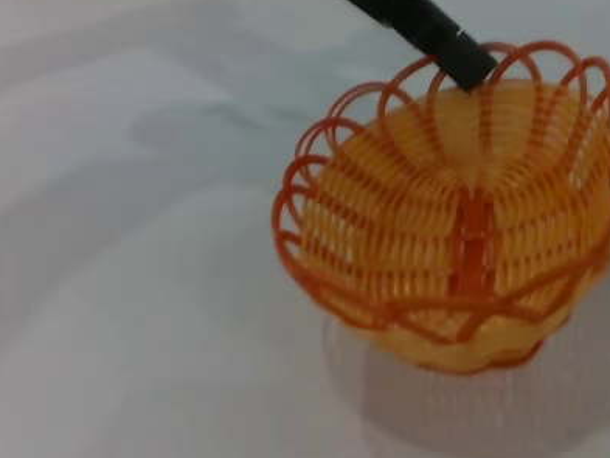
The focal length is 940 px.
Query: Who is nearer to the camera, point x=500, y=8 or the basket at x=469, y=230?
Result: the basket at x=469, y=230
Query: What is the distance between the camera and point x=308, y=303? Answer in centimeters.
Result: around 37.6 centimeters
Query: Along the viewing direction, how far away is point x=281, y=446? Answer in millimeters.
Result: around 312 millimeters
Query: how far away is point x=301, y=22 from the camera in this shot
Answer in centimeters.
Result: around 63.7 centimeters
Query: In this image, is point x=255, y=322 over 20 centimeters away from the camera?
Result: yes
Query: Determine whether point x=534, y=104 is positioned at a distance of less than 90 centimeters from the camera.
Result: yes
